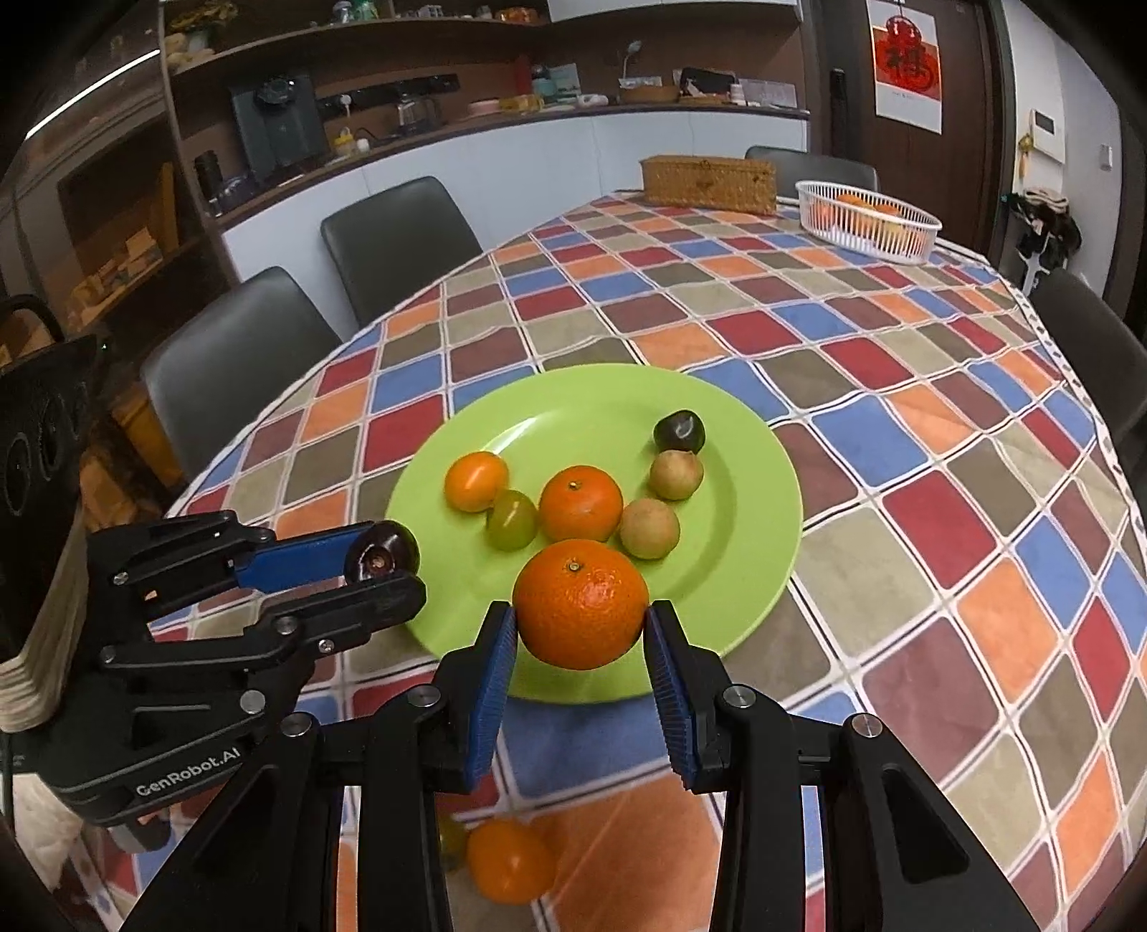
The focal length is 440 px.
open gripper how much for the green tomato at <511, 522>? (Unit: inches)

1.0 in

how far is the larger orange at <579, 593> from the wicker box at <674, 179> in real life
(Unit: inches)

32.7 in

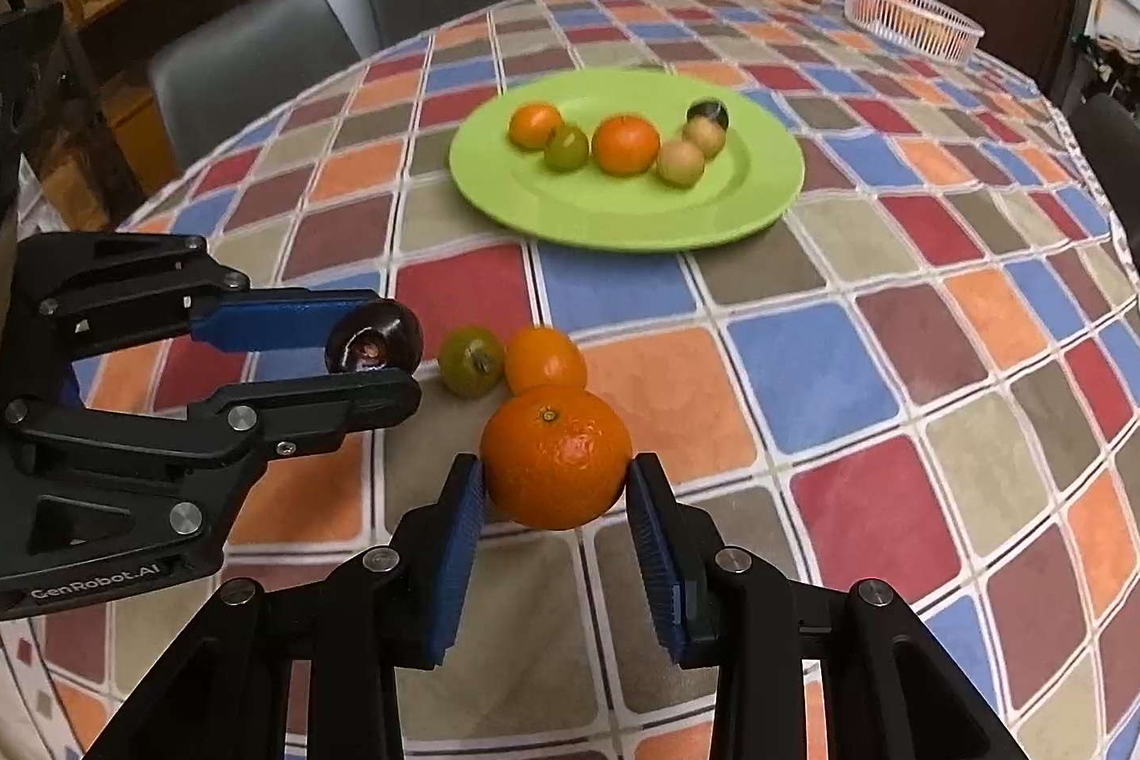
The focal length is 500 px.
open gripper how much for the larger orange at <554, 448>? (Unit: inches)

1.4 in

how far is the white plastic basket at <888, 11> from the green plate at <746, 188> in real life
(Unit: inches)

25.3 in

